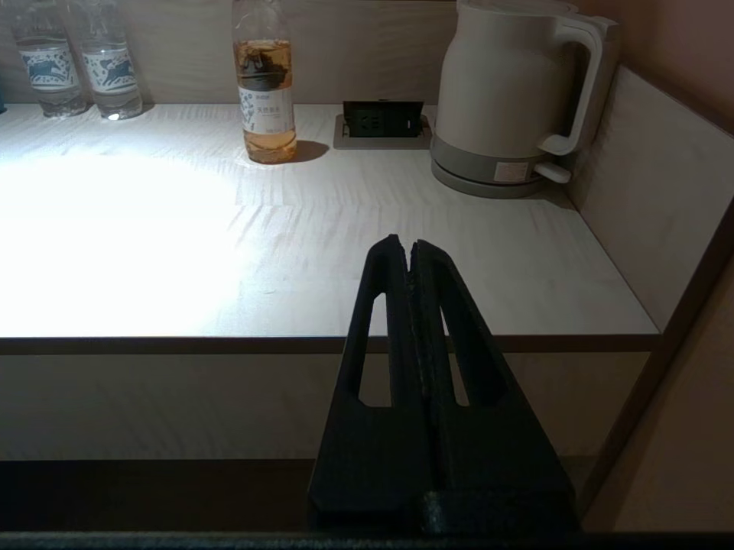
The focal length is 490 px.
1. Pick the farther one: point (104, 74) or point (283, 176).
Point (104, 74).
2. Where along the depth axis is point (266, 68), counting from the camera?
0.554 m.
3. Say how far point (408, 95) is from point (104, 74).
0.445 m.
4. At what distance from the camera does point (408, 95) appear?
0.787 m.
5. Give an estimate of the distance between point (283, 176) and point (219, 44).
0.296 m.
